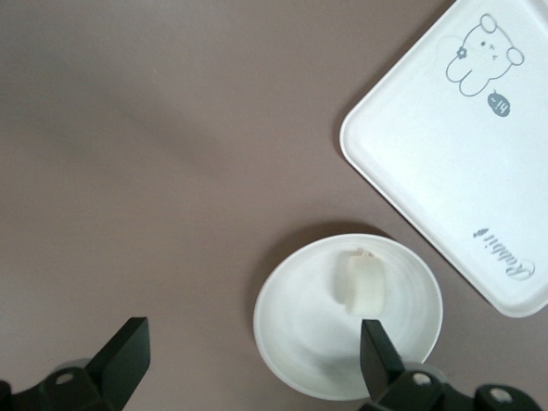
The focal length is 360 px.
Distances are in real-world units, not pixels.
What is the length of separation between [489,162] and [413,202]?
83 mm

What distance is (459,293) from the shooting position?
394 millimetres

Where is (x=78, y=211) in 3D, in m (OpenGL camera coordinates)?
(-0.200, -0.006, -0.366)

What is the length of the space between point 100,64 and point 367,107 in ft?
0.824

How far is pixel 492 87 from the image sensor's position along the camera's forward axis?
0.333 metres

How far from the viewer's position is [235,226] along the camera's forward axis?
0.373 m

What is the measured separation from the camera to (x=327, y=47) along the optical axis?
0.328m

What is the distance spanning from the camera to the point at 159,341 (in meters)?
0.408

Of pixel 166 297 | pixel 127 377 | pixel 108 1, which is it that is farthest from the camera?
pixel 166 297

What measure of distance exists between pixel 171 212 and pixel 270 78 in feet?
0.542

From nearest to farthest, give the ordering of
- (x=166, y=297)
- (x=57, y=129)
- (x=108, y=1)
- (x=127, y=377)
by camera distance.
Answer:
1. (x=127, y=377)
2. (x=108, y=1)
3. (x=57, y=129)
4. (x=166, y=297)

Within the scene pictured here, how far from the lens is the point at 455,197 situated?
1.187ft

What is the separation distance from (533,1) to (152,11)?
33.9cm

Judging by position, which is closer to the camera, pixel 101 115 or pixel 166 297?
pixel 101 115

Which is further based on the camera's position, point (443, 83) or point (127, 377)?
point (443, 83)

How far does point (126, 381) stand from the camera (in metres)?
0.131

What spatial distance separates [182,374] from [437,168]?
363 millimetres

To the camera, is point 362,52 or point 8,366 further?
point 8,366

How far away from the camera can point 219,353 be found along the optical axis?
41.3 cm

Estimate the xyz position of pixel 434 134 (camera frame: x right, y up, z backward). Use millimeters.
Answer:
(155, 68, -344)

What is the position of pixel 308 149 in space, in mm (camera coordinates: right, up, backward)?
(34, 55, -352)

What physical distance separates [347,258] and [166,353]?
23.3 cm

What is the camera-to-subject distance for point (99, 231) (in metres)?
0.372
